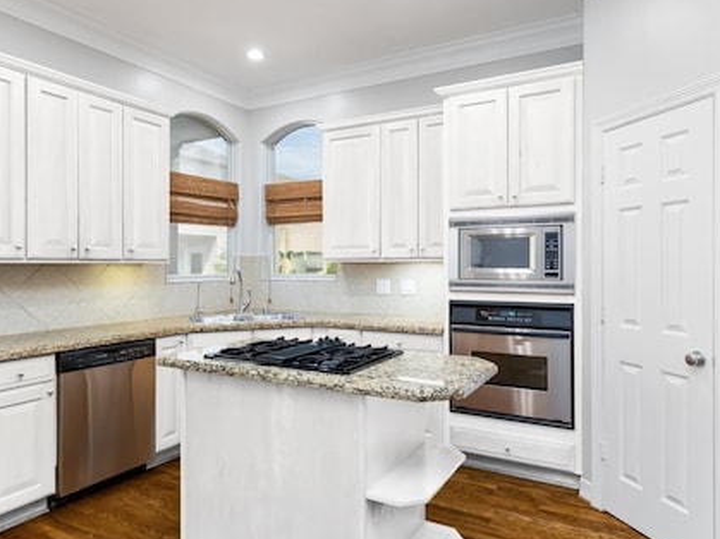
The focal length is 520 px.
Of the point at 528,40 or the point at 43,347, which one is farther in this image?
the point at 528,40

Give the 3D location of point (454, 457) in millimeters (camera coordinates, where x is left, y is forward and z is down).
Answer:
(-410, 2257, 816)

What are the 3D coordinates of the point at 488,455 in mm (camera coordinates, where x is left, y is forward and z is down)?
(-857, 3464, 1240)

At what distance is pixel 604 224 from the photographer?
9.45ft

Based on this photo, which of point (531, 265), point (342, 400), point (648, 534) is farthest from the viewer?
point (531, 265)

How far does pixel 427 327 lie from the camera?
3.63 metres

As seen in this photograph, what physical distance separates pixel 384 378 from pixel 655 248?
5.26 feet

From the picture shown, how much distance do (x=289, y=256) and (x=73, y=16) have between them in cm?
258

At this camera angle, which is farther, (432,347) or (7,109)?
(432,347)

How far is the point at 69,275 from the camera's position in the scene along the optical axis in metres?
3.55

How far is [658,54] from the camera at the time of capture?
252 centimetres

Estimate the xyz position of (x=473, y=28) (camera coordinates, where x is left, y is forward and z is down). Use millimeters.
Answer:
(-823, 3718, -1754)

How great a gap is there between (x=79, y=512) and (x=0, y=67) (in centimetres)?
250

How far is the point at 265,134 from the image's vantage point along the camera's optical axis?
5.01m

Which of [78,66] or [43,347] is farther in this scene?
[78,66]

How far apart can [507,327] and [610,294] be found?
681mm

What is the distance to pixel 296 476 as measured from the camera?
2032 millimetres

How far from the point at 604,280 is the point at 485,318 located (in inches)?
30.7

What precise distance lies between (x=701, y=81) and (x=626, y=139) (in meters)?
0.48

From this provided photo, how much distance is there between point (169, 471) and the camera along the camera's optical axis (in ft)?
11.6

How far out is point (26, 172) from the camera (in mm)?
2923

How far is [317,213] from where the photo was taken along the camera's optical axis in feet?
15.5

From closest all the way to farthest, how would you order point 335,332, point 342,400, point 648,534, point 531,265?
point 342,400 → point 648,534 → point 531,265 → point 335,332
